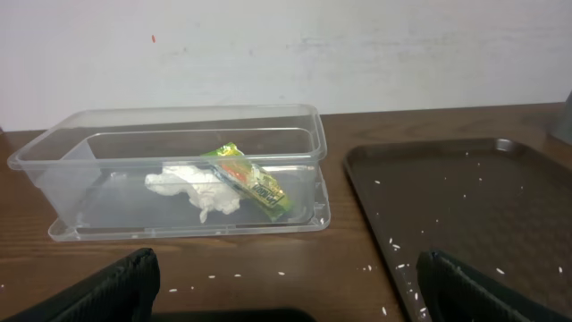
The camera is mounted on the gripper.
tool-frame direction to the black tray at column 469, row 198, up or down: Down.
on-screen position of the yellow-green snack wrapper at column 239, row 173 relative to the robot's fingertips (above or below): Above.
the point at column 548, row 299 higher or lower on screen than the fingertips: Lower.
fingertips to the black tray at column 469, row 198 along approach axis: 24.1 cm.
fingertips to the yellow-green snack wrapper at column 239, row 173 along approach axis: 18.4 cm.
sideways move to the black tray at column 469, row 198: 23.3 cm right.
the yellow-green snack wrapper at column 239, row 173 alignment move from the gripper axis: 4.8 cm left / 6.6 cm down.
